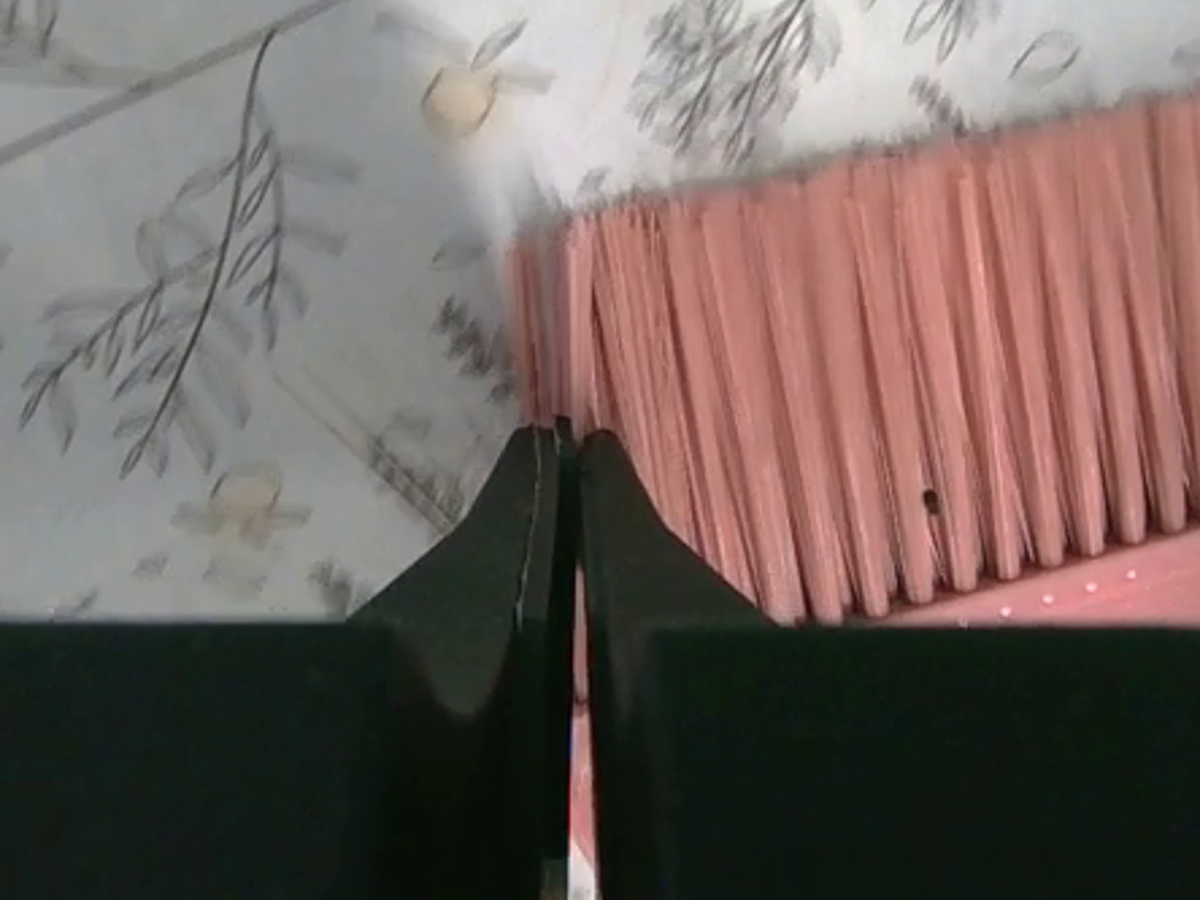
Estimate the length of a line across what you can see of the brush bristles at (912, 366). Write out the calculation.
True span ≈ 6.1 cm
Opposite edges: (870, 153), (956, 591)
Apparent span = √((956 - 870)² + (591 - 153)²) = 446 px
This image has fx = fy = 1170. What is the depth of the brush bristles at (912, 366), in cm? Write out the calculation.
Depth = focal length × true span / apparent span = 1170 × 6.1 / 446 = 16.0 cm
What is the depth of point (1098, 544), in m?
0.165
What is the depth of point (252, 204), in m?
0.142
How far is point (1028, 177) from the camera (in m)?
0.162
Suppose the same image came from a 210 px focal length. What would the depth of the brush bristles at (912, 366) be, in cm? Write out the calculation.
Depth = focal length × true span / apparent span = 210 × 6.1 / 446 = 2.9 cm
